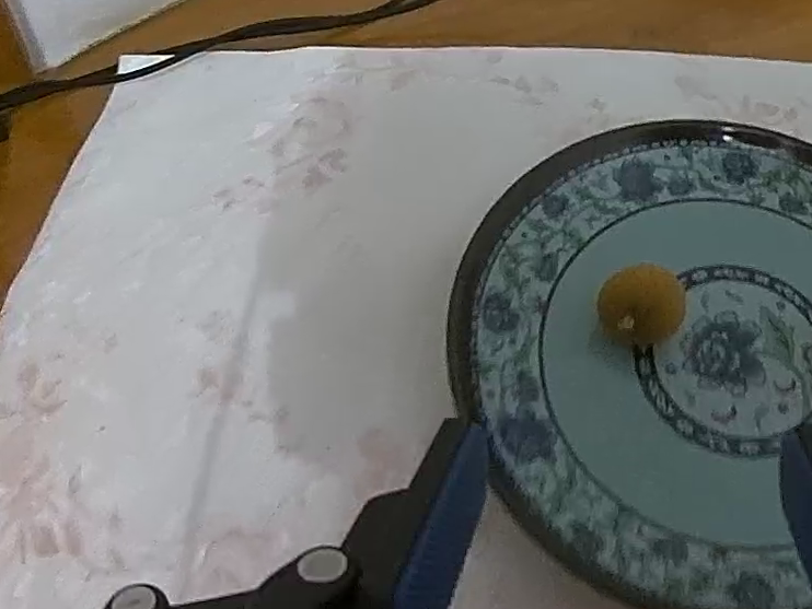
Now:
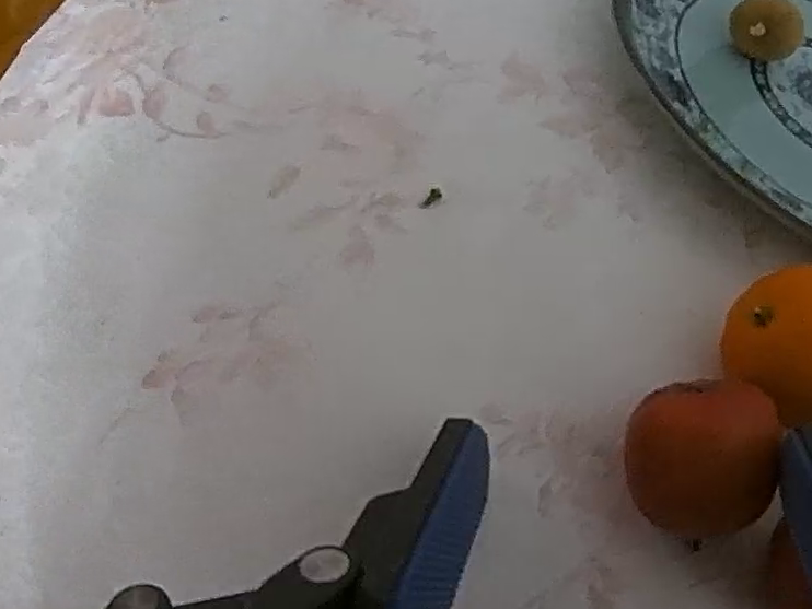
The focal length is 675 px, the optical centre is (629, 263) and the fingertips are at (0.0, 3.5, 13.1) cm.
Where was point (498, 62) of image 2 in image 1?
[355, 438]
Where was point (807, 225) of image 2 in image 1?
[678, 597]
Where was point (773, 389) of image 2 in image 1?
out of view
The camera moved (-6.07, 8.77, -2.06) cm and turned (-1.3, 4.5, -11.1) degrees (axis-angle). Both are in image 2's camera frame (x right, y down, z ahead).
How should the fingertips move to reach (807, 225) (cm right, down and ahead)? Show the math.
Same point in image 1: (678, 597)
Lens distortion: too large to triangulate
Depth by eye ≈ 16.7 cm
Right of the camera = (x - centre x) × depth / focal length = (807 - 629) × 16.7 / 675 = 4.4 cm
Down from the camera = (y - centre y) × depth / focal length = (225 - 263) × 16.7 / 675 = -0.9 cm
Offset = (right, down, depth) - fingertips = (4.4, -0.9, 16.7) - (0.0, 3.5, 13.1) = (4.4, -4.4, 3.6) cm
Between the fingers? no
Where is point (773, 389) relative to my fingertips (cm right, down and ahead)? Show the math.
Same point in image 1: out of view, so can't triangulate
Depth by eye ≈ 13.4 cm
Right of the camera = (x - centre x) × depth / focal length = (773 - 629) × 13.4 / 675 = 2.9 cm
Down from the camera = (y - centre y) × depth / focal length = (389 - 263) × 13.4 / 675 = 2.5 cm
Offset = (right, down, depth) - fingertips = (2.9, 2.5, 13.4) - (0.0, 3.5, 13.1) = (2.9, -1.0, 0.3) cm
Between the fingers? maybe
